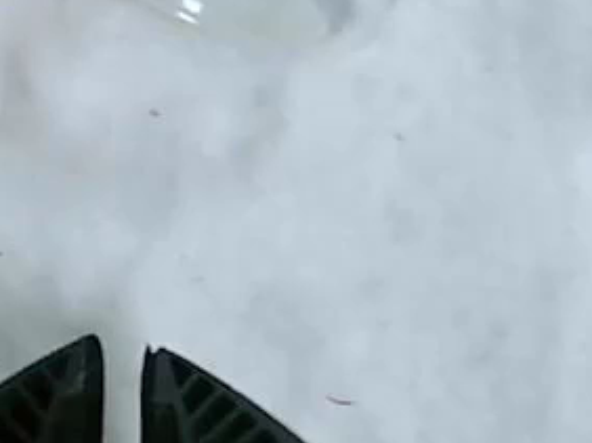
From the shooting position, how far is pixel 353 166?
16.0cm

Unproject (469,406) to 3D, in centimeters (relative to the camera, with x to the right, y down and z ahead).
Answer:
(2.7, 3.0, 15.9)

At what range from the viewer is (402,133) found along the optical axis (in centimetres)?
16.2

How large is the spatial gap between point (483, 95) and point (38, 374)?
3.42 inches

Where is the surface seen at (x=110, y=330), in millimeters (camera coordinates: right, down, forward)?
(-29, 17, 150)

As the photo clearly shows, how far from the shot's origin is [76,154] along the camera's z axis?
152mm

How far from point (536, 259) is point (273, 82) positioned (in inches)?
2.02

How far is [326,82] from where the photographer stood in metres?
0.161

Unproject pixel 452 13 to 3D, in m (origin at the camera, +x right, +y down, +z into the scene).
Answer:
(0.025, -0.034, 0.166)

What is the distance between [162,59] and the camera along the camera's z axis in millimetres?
156

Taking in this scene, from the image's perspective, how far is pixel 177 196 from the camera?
0.154 m

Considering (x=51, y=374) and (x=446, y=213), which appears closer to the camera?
(x=51, y=374)

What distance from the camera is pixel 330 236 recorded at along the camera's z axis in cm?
15.8

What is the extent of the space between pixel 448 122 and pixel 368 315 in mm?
34

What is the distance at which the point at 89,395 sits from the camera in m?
0.124

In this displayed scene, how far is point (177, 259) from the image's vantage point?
0.153 m

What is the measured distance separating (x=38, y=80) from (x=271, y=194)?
0.139 ft

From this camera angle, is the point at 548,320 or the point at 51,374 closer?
the point at 51,374

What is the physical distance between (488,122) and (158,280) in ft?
0.196
